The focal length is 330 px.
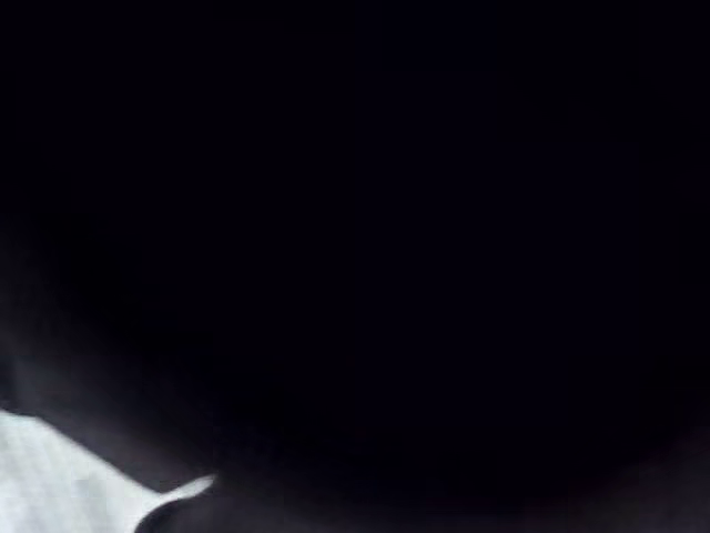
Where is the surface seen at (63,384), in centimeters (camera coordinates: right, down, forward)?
(-4.1, 1.5, 4.6)

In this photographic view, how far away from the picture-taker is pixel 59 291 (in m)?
0.052

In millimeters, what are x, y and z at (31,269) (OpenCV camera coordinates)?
(-51, -1, 51)

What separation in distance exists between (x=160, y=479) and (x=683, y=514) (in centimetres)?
7.1

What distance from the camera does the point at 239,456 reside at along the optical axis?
0.048 m

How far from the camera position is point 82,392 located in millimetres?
46

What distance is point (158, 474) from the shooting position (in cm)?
4.6

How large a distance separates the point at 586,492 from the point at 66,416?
7.3cm

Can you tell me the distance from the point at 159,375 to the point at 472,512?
0.051 m

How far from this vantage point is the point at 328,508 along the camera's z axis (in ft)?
0.152

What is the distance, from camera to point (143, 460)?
4.6cm

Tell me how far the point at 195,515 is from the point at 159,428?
0.013m

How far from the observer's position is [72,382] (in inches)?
1.83

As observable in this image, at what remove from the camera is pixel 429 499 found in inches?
1.93

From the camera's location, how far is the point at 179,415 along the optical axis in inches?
1.93

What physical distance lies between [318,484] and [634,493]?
44 millimetres

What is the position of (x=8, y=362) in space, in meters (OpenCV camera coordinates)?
(-0.048, 0.012, 0.045)

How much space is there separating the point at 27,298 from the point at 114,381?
1.8 cm
